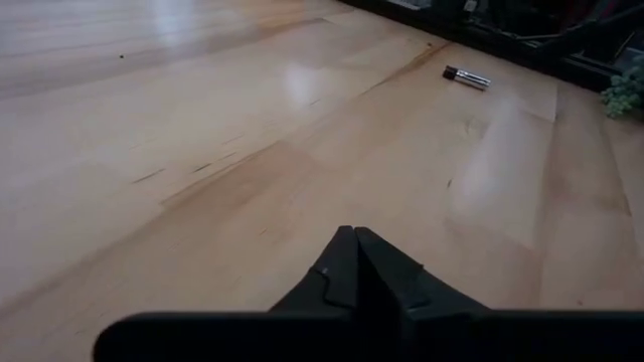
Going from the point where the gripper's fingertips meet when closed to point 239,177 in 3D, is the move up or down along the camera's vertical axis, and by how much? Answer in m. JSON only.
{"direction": "up", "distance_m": 0.022}

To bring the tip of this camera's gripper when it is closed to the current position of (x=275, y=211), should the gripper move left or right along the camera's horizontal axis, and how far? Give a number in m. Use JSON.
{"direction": "left", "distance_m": 0.029}

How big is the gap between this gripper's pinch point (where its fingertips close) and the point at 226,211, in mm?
49

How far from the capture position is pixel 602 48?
38.2 centimetres

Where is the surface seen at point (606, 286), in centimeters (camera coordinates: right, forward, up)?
(11.5, 13.1, -4.2)

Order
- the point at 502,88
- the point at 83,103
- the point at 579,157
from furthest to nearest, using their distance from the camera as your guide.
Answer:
the point at 502,88 > the point at 579,157 > the point at 83,103

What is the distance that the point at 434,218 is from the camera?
0.471ft

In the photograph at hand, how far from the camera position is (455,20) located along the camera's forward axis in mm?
418

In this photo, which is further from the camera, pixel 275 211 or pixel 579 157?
pixel 579 157

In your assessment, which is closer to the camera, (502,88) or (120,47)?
(120,47)

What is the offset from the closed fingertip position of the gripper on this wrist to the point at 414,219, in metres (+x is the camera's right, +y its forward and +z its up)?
(0.029, 0.031, 0.004)

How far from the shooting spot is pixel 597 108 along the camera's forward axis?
314mm

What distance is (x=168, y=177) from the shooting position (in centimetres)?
13.0

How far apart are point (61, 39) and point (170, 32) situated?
6.7cm

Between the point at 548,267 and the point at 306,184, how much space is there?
10.7 centimetres

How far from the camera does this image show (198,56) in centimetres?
21.8

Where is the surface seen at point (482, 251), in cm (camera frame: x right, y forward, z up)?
(6.5, 13.4, -2.8)

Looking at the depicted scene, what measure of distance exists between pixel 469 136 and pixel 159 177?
0.182 m

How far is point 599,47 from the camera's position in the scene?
15.00 inches

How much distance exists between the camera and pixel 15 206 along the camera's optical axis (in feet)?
0.352

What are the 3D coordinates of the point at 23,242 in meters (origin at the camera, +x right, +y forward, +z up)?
(-0.092, 0.098, -0.018)

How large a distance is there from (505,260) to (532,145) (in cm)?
12.7

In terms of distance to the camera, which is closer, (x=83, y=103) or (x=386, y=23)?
(x=83, y=103)

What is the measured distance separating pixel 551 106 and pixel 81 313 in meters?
0.357

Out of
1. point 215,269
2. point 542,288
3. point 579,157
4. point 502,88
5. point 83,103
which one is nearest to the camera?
point 215,269

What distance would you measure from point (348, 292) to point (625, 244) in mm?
167

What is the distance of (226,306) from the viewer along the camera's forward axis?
9.6 cm
